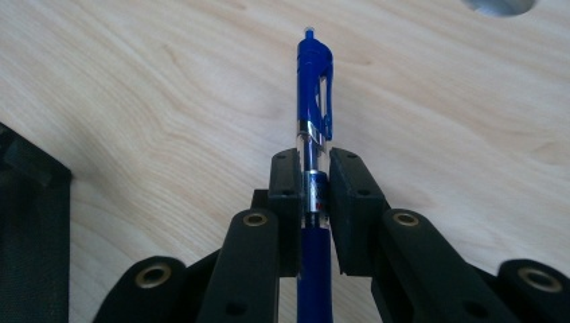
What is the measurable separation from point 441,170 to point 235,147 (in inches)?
4.28

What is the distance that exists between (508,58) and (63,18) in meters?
0.305

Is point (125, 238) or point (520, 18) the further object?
point (520, 18)

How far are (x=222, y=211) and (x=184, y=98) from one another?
76 millimetres

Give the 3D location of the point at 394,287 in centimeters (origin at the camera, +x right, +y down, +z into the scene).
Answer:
(2.5, 2.9, 6.7)

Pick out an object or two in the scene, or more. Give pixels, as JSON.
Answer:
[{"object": "blue click pen", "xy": [313, 86]}]

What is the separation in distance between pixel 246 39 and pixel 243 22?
0.67 inches

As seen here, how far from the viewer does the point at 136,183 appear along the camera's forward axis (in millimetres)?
156

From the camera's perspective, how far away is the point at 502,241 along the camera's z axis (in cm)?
13.4

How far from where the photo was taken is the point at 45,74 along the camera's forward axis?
193 mm

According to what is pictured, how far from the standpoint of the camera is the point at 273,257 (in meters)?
0.061

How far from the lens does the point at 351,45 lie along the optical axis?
0.615ft

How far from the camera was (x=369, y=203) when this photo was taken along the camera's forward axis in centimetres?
7.6

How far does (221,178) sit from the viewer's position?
0.155 meters

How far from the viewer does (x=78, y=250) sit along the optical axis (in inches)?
5.63

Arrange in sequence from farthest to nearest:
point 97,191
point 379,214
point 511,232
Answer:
point 97,191 → point 511,232 → point 379,214

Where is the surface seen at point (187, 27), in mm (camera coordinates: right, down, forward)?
(-68, -93, 203)

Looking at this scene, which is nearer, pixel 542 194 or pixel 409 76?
pixel 542 194
